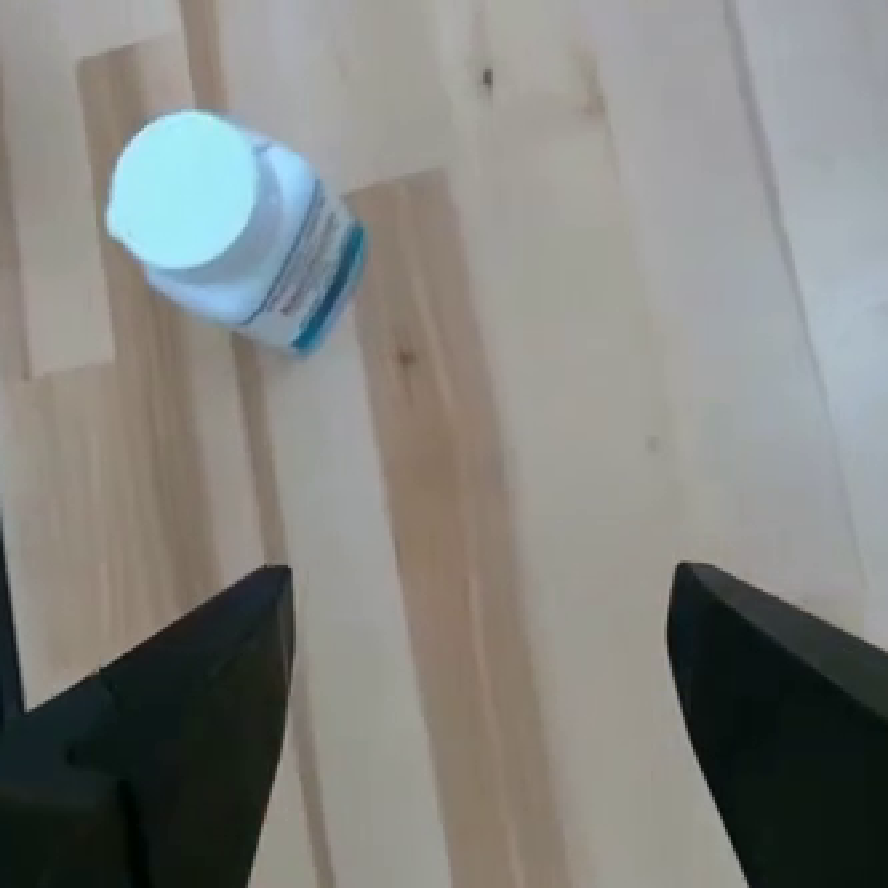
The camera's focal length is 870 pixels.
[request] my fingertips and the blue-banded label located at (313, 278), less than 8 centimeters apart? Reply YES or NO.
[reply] NO.
